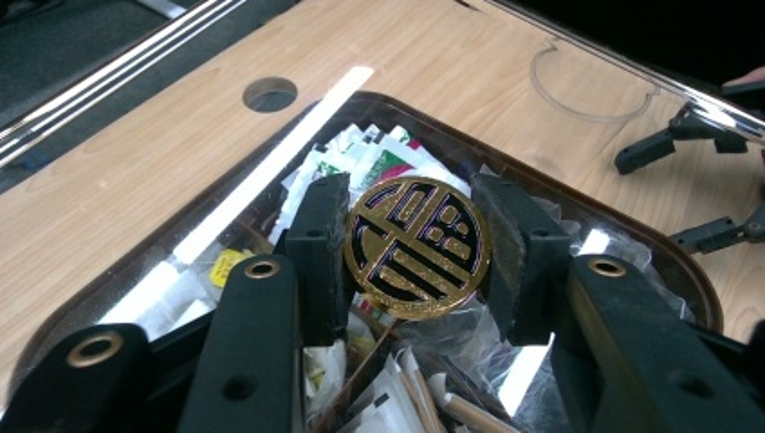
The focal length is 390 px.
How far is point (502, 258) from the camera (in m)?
0.088
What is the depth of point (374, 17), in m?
0.435
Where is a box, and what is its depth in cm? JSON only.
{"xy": [686, 271], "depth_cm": 20.1}
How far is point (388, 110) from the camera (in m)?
0.266
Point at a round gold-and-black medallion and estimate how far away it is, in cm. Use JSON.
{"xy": [417, 248], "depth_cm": 9.4}
